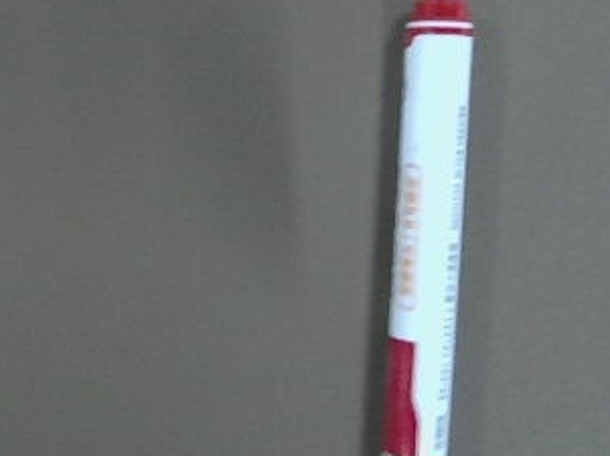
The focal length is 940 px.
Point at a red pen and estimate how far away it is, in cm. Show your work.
Pixel: (436, 35)
Edges: (392, 301), (457, 305)
Span in pixels = √((457 − 392)² + (305 − 301)²) = 65 px
True span ≈ 1.5 cm
Distance = focal length × true span / span in pixels = 940 × 1.5 / 65 = 21.7 cm
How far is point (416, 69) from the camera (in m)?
0.220
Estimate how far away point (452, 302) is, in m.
0.221
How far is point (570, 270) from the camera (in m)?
0.234
